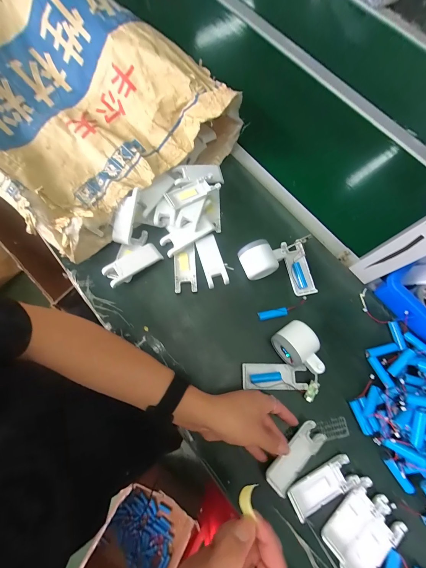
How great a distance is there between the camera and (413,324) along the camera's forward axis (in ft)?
1.34

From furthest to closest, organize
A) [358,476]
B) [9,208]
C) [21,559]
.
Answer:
1. [9,208]
2. [358,476]
3. [21,559]

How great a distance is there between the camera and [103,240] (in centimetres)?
46.7

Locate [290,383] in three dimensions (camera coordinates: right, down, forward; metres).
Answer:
(0.126, 0.161, 0.399)

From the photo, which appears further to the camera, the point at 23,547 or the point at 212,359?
the point at 212,359

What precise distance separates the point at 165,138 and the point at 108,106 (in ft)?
0.44

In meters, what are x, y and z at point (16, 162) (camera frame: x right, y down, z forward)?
(-0.354, -0.218, 0.445)

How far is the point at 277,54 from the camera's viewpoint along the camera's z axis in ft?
1.41

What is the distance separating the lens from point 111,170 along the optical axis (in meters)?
0.48

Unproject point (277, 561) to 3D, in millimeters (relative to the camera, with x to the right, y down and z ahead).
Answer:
(57, 245, 219)

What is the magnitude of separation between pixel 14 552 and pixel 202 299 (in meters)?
0.34

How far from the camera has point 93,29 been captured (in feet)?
1.49

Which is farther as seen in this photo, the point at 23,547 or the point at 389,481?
the point at 389,481

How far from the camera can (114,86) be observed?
0.47m

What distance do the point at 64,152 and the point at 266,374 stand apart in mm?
552

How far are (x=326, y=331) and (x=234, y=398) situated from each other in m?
0.22

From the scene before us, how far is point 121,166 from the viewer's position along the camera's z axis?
47.2 cm

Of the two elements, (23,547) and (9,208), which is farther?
(9,208)

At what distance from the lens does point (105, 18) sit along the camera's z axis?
1.444 ft

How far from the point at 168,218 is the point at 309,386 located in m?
0.38

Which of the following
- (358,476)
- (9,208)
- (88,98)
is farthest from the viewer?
(9,208)

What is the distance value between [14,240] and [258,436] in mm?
1060

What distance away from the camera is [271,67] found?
44.3cm
